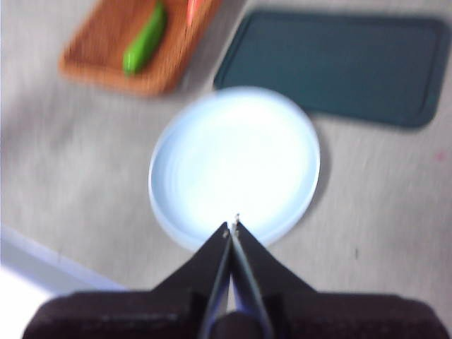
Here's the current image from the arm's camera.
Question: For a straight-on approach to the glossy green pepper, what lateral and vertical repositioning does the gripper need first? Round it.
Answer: To point right at the glossy green pepper, I need to shift 13 cm to the left and 6 cm up.

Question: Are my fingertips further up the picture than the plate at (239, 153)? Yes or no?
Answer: No.

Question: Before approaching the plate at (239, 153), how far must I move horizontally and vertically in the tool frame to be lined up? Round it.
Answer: The alignment correction needed for the plate at (239, 153) in the gripper's frame is 1 cm to the right and 5 cm down.

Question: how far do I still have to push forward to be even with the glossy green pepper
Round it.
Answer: The glossy green pepper lies ahead of the gripper tips, along the gripper axis, by 38 cm.

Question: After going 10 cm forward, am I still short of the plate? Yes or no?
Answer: yes

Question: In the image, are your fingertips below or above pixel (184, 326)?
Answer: The fingertips appear above pixel (184, 326) in the image.

